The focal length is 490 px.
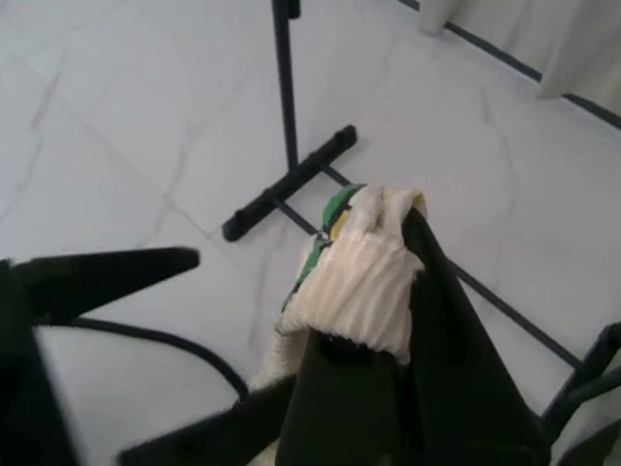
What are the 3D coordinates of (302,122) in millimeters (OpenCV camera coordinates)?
(-17, -279, 1242)

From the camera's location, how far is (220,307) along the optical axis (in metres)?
1.003

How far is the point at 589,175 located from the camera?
114.1cm

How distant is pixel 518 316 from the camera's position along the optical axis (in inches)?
38.15

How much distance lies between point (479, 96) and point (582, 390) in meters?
0.781

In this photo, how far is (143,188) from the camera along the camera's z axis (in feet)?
3.763

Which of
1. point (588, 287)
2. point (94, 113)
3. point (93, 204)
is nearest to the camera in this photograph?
point (588, 287)

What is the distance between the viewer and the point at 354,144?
1204 mm

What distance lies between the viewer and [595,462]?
2.314ft

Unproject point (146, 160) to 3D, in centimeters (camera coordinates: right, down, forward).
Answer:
(-38.7, -17.3, 118.9)

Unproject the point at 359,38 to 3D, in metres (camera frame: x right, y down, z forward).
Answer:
(0.139, -0.551, 1.383)

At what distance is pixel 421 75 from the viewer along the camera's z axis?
4.307ft

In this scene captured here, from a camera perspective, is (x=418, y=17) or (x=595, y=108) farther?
(x=418, y=17)

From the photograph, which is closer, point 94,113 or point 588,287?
point 588,287

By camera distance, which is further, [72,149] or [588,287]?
[72,149]

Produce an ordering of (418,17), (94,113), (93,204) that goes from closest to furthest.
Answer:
1. (93,204)
2. (94,113)
3. (418,17)

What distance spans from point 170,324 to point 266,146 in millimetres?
476

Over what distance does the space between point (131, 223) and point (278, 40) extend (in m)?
0.551

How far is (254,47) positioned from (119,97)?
0.384m

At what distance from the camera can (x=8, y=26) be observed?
1425 millimetres

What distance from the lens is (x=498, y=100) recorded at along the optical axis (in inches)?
49.61

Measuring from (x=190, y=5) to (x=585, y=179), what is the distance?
1.193 m

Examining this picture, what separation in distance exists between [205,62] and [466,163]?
744 millimetres
